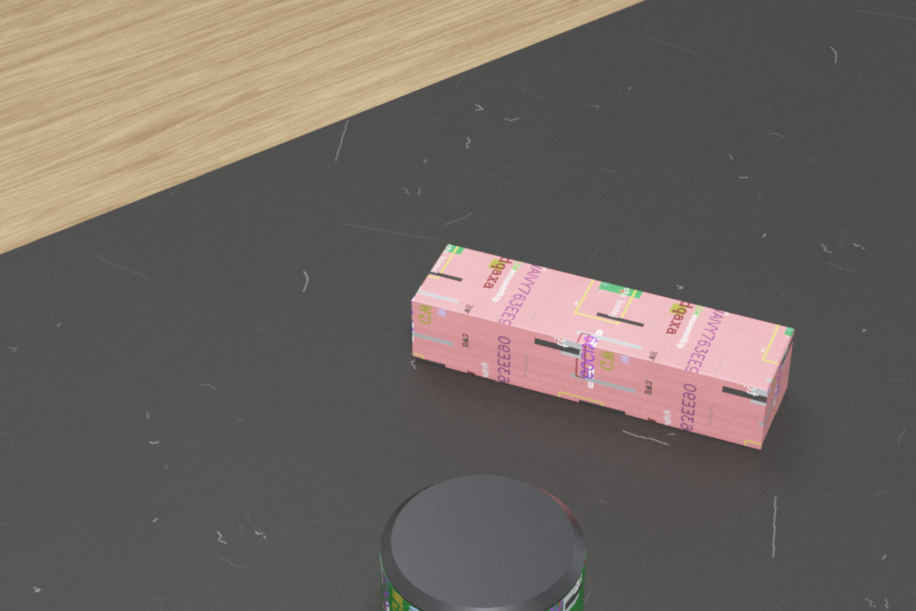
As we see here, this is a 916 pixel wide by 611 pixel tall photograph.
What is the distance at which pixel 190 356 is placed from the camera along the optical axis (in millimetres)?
1035

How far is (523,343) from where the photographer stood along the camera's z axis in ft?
3.279

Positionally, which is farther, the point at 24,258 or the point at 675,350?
the point at 24,258

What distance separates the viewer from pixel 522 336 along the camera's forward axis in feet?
3.272

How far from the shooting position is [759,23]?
1252mm

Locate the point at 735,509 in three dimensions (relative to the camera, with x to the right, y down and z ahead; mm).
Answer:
(120, 88, 958)

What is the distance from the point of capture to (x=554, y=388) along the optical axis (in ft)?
3.312

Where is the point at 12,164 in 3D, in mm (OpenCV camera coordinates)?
(-532, -169, 2644)

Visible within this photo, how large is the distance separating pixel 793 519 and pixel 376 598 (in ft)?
0.603

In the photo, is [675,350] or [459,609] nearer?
[459,609]

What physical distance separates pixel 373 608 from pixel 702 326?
0.202 metres

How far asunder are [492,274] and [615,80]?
227 millimetres

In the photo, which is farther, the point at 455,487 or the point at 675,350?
the point at 675,350

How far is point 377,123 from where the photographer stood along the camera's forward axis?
1179 mm

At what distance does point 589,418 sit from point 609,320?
0.150 feet

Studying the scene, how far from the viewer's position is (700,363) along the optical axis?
0.975 metres

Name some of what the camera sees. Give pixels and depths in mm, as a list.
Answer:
- box (602, 345): 984 mm

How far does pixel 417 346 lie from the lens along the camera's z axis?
1026 mm
